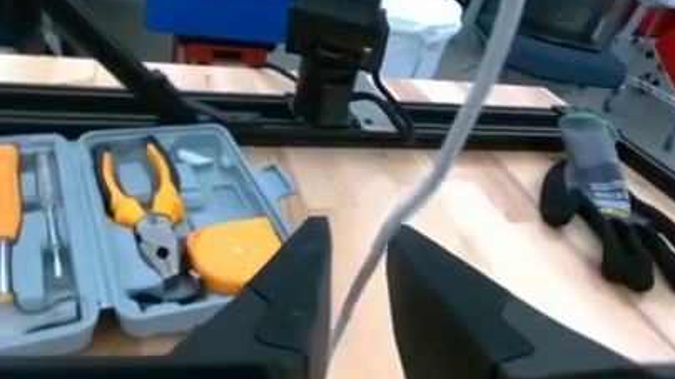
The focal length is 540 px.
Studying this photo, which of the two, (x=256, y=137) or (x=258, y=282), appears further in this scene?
(x=256, y=137)

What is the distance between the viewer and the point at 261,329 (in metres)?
0.064

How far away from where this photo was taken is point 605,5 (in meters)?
2.170

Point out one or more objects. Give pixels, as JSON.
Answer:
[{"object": "cord", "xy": [443, 166]}]

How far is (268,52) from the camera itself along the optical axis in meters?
1.896

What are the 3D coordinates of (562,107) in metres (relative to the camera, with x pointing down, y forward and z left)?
(-0.103, 0.683, -0.280)

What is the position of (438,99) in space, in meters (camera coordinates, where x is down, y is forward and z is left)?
(-0.111, 0.661, -0.122)

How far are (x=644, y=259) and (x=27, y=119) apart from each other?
51.0cm

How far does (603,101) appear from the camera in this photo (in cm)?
306.1

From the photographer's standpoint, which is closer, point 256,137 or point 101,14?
point 256,137

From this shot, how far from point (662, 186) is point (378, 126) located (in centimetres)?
31.8

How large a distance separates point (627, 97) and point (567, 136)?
9.856 feet

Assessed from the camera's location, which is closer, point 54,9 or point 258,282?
point 258,282

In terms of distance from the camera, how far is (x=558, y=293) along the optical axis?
1.364 ft

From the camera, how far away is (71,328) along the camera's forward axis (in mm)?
270

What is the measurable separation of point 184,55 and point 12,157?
1602 millimetres

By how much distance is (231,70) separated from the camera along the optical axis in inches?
24.61

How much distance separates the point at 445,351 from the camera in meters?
0.078
